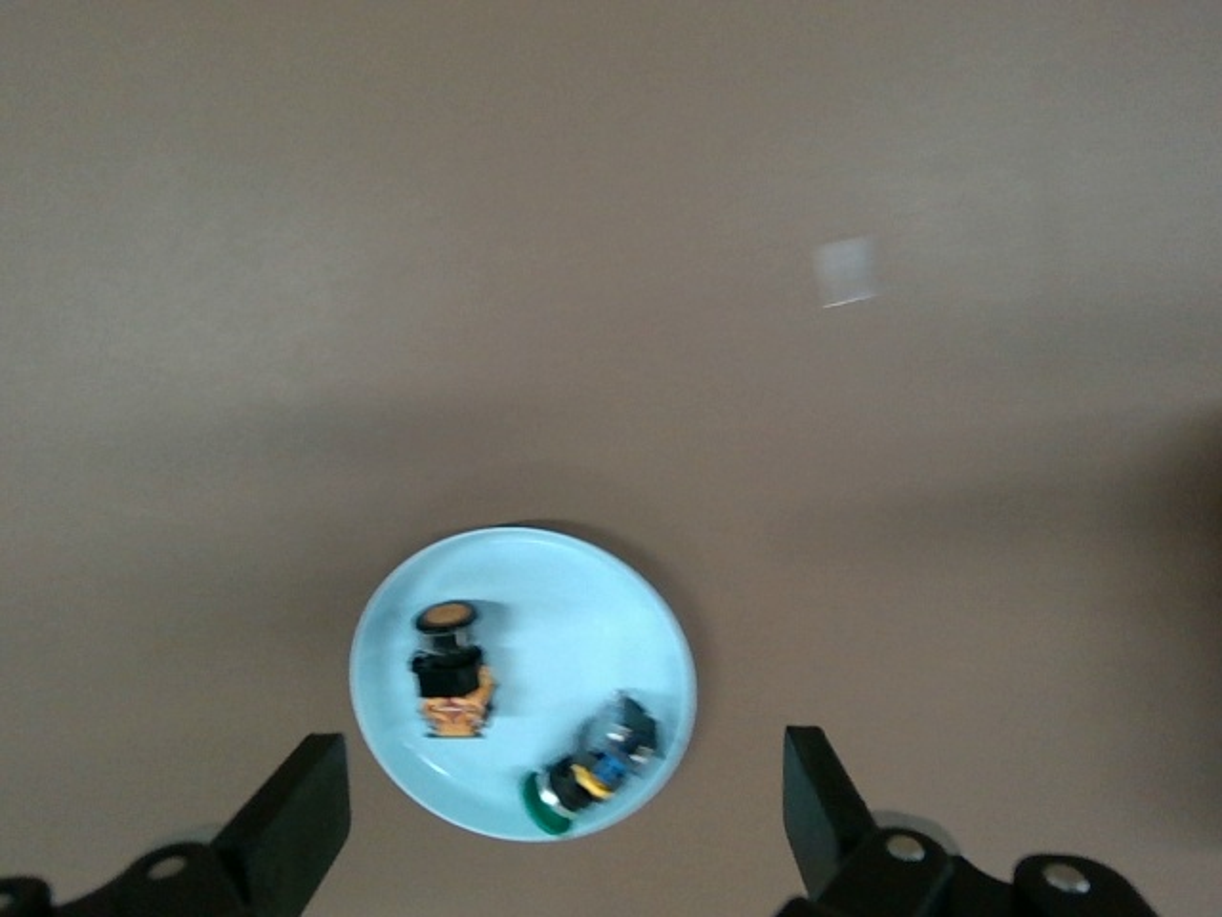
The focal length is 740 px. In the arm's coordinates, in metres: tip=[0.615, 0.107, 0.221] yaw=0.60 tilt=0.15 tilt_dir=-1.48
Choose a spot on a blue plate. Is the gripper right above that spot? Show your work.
Blue plate: at (575, 631)
Spot straight below the gripper: (629, 490)
Gap right in the image ≈ -0.030 m
Gap up in the image ≈ -0.078 m
Image right, in the arm's axes = (cos(yaw), sin(yaw)) = (cos(0.60), sin(0.60)) = (0.825, 0.565)
Image up, in the arm's axes = (-sin(yaw), cos(yaw)) = (-0.565, 0.825)
Move = gap right × image right + gap up × image up = -0.030 × (0.825, 0.565) + (-0.078) × (-0.565, 0.825) = (0.019, -0.081) m
New position = tip + move = (0.615, 0.107) + (0.019, -0.081) = (0.634, 0.026) m
Distance to move = √(0.019² + (-0.081)²) = 0.083 m
Lined up (within 0.02 m)? 0.083 ≥ 0.02, so no
